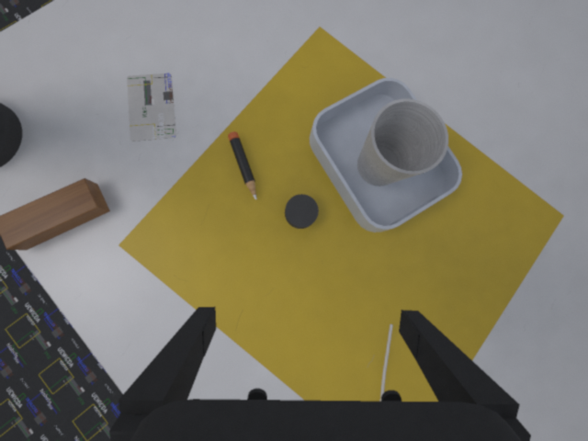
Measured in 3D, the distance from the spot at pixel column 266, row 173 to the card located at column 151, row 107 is 16.5 cm.
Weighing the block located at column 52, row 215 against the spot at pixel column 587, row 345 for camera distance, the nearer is the block located at column 52, row 215.
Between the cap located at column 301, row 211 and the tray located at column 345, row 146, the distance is 10.5 cm.
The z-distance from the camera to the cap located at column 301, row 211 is 34.5 cm.
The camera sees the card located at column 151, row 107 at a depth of 36.9 cm.
